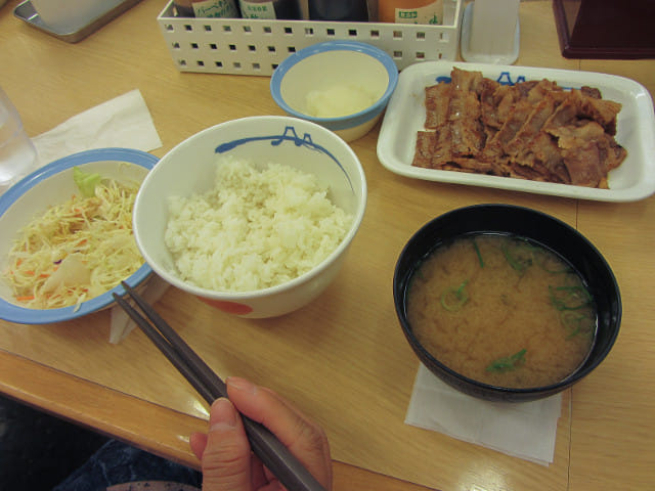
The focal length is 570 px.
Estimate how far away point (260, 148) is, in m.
0.373
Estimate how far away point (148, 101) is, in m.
0.513
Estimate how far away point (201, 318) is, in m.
0.362
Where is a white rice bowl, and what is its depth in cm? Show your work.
Pixel: (269, 228)
Opposite edges: (138, 244), (365, 183)
Apparent size = √((365 - 138)² + (244 - 183)²) = 235 px
True size ≈ 14.1 cm
Distance from the camera = focal length · true size / apparent size = 570 · 14.1 / 235 = 34.2 cm
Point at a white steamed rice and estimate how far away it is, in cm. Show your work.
Pixel: (253, 227)
Opposite edges: (167, 243), (349, 215)
Apparent size = √((349 - 167)² + (243 - 215)²) = 184 px
True size ≈ 11.0 cm
Distance from the camera = focal length · true size / apparent size = 570 · 11.0 / 184 = 34.1 cm
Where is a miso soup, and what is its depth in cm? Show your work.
Pixel: (501, 310)
Opposite edges: (409, 283), (592, 339)
Apparent size = √((592 - 409)² + (339 - 283)²) = 191 px
True size ≈ 10.4 cm
Distance from the camera = focal length · true size / apparent size = 570 · 10.4 / 191 = 31.0 cm
